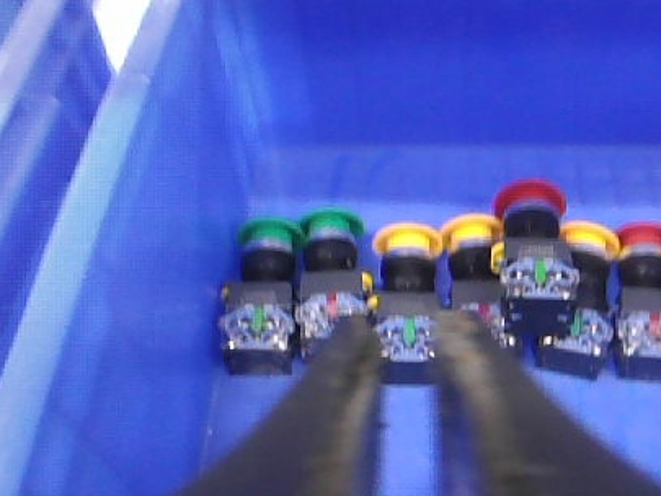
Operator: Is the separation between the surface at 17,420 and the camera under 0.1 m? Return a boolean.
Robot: False
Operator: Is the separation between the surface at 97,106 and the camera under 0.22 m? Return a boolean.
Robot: False
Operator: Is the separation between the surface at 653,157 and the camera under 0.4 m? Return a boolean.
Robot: False
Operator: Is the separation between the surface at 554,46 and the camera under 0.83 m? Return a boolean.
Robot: True
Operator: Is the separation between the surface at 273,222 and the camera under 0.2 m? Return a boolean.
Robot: False
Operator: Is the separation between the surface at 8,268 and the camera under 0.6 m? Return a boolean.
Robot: True
